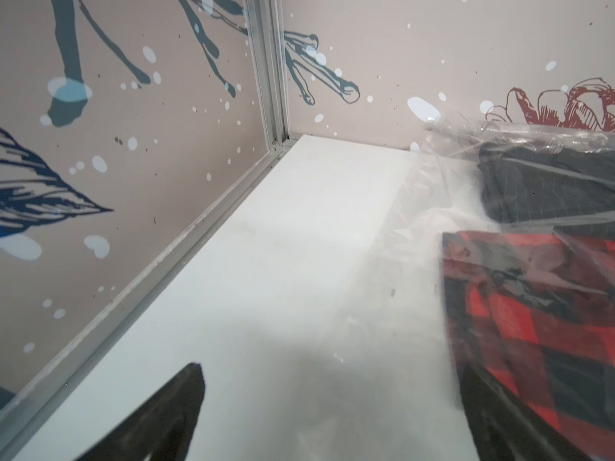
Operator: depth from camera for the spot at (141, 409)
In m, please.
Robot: 0.077 meters.
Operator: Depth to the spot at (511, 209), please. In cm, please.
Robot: 27.3 centimeters.
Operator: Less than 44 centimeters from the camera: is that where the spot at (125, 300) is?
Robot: Yes.
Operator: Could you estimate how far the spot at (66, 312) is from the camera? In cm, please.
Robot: 26.9 centimeters.
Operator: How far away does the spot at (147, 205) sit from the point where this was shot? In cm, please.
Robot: 31.9 centimeters.
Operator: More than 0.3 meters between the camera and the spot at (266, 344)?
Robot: No.
